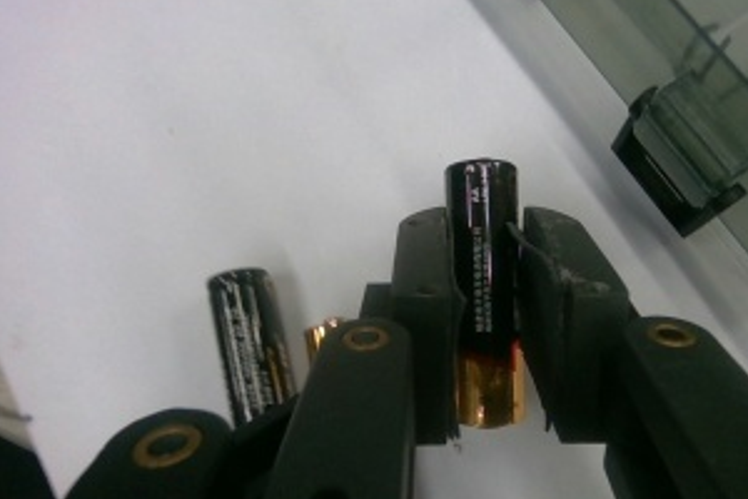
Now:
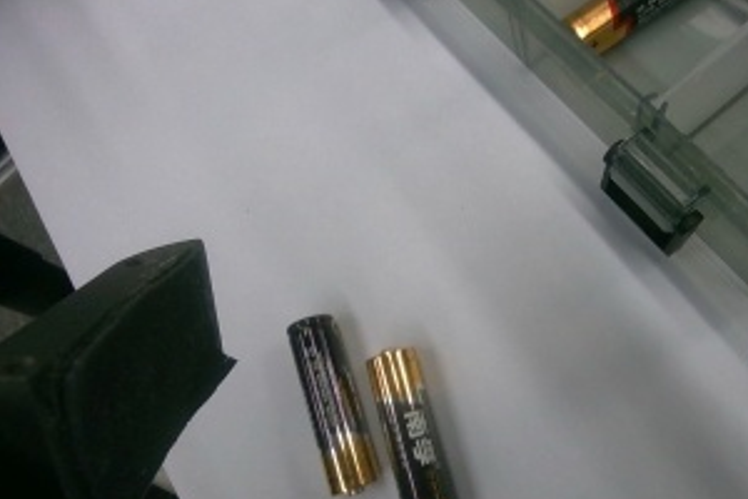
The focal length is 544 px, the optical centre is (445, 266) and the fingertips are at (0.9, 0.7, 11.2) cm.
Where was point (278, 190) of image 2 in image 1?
[213, 110]
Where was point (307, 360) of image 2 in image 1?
[230, 323]
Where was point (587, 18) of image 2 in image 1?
out of view
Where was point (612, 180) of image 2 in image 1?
[633, 137]
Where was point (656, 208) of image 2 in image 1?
[691, 175]
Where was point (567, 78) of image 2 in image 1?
[589, 7]
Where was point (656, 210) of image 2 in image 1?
[690, 178]
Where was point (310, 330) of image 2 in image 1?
[236, 286]
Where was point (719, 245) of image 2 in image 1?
[743, 230]
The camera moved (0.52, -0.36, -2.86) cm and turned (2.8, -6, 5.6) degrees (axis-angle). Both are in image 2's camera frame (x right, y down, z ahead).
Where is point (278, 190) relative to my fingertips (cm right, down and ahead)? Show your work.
Same point in image 1: (213, 110)
Lens distortion: small
Corrected for the turn = (213, 110) rotated by (-2.8, 6, -5.6) degrees = (268, 163)
Shift in y = 163 - 190 = -27 px
Pixels from centre = 163 - 266 = -103 px
Depth = (focal length * move down - pixels from centre * move ahead) / shift = (544 * (-0.36) - (-103) * (-2.86)) / (-27) = (-195.84 - 294.58) / (-27) = -490.42 / (-27) = 18.2 cm
Right of the camera = (x - centre x) * depth / focal length = (278 - 445) * 18.2 / 544 = -5.6 cm
Down from the camera = (y - centre y) * depth / focal length = (190 - 266) * 18.2 / 544 = -2.5 cm
From the fingertips = (right, down, depth) - fingertips = (-5.6, -2.5, 18.2) - (0.9, 0.7, 11.2) = (-6.5, -3.2, 7.0) cm
Would the fingertips close on that exact spot? no
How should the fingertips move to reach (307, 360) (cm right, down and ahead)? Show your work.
Same point in image 1: (230, 323)
Lens distortion: small
Corrected for the turn = (230, 323) rotated by (-2.8, 6, -5.6) degrees = (300, 365)
Shift in x = 300 - 307 = -7 px, too small to triangulate
Depth by eye ~ 15.3 cm
Right of the camera = (x - centre x) * depth / focal length = (307 - 445) * 15.3 / 544 = -3.9 cm
Down from the camera = (y - centre y) * depth / focal length = (360 - 266) * 15.3 / 544 = 2.6 cm
From the fingertips = (right, down, depth) - fingertips = (-3.9, 2.6, 15.3) - (0.9, 0.7, 11.2) = (-4.8, 1.9, 4.1) cm
Would the fingertips close on that exact spot? no
